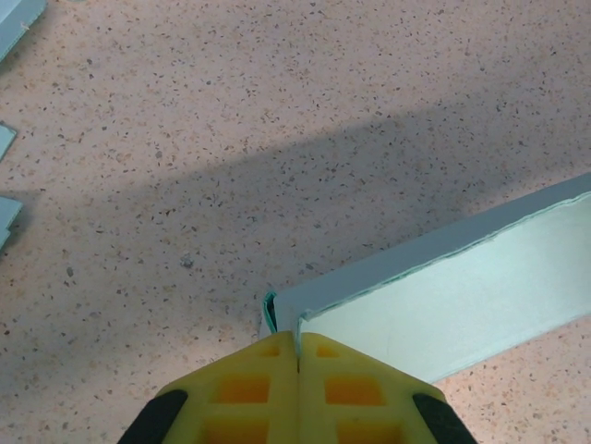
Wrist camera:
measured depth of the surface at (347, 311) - 10.4 cm
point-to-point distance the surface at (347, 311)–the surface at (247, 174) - 14.7 cm
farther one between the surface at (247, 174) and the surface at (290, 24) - The surface at (290, 24)
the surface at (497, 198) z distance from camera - 25.1 cm
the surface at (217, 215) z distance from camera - 22.1 cm
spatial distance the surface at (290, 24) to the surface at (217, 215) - 16.0 cm
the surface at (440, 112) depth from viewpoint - 26.7 cm
